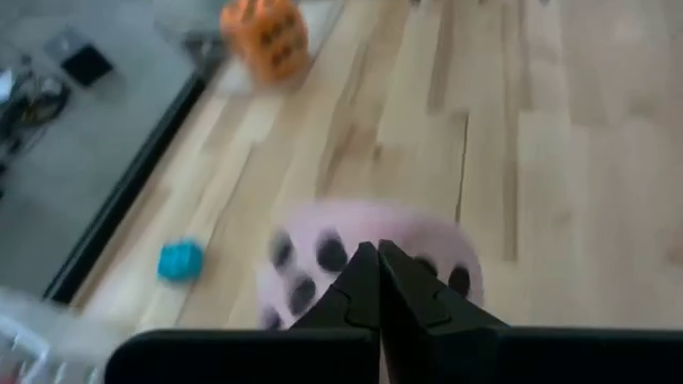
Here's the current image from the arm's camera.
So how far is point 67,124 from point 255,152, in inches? It's about 104.2 inches.
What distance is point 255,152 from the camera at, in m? I'd say 0.391 meters.
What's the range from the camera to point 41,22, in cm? Depth: 333.8 centimeters.
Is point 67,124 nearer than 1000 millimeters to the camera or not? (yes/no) No.
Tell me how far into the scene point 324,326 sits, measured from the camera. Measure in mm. Looks like 59 millimeters.
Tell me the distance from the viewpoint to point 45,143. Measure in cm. About 225.8 centimeters.
